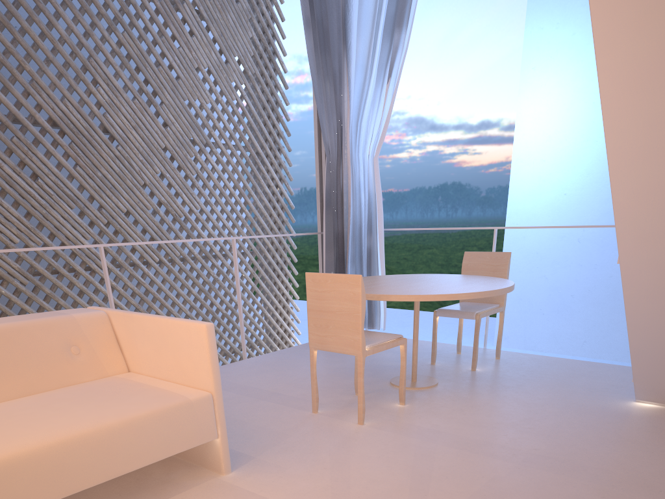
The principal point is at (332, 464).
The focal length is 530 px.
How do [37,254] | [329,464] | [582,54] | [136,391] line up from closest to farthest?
[136,391] < [329,464] < [37,254] < [582,54]

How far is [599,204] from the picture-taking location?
23.3 feet

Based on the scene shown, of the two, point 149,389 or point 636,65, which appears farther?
point 149,389

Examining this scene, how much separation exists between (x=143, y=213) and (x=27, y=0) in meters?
1.84

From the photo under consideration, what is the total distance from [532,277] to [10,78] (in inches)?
275

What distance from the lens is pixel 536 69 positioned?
7.03 m

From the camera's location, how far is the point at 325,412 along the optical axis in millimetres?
1644

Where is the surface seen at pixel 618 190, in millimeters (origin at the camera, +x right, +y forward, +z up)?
(505, 943, 483)

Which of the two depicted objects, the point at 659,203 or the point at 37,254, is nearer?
the point at 659,203

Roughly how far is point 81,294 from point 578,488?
10.7 ft

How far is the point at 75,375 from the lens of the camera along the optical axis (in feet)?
4.12

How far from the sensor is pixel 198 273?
4.07 m

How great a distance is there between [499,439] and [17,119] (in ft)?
10.5

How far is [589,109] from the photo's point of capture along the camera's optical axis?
6815mm

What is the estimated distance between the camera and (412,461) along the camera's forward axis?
1294 mm

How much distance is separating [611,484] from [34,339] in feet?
4.31

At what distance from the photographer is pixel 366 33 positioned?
6.83ft

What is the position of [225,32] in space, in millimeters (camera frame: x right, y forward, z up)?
(-764, 3796, 3065)

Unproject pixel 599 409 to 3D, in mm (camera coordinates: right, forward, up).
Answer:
(797, 1598, 164)

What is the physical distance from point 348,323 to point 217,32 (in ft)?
11.9

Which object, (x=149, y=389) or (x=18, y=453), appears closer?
(x=18, y=453)

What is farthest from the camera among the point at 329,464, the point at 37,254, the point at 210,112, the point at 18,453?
the point at 210,112

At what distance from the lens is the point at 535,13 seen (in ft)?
22.4
